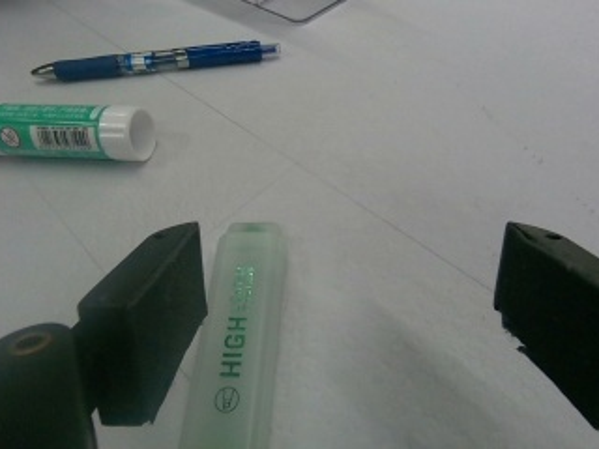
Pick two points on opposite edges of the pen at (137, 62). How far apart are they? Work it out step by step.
Actual size ≈ 15.1 cm
Edges: (32, 74), (278, 48)
Size in pixels = √((278 - 32)² + (74 - 48)²) = 247 px
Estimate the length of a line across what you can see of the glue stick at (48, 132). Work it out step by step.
Actual size ≈ 2.3 cm
Edges: (48, 156), (49, 106)
Size in pixels = √((49 - 48)² + (156 - 106)²) = 50 px
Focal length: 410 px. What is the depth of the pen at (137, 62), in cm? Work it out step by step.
Distance from the camera = focal length · actual size / size in pixels = 410 · 15.1 / 247 = 25.1 cm
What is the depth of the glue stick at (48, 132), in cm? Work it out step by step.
Distance from the camera = focal length · actual size / size in pixels = 410 · 2.3 / 50 = 18.9 cm
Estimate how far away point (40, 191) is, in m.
0.188
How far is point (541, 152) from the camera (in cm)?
18.1
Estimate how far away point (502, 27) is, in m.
0.244
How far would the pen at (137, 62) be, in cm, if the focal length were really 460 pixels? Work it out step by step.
Distance from the camera = focal length · actual size / size in pixels = 460 · 15.1 / 247 = 28.1 cm
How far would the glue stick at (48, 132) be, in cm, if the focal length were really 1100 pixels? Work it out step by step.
Distance from the camera = focal length · actual size / size in pixels = 1100 · 2.3 / 50 = 50.6 cm
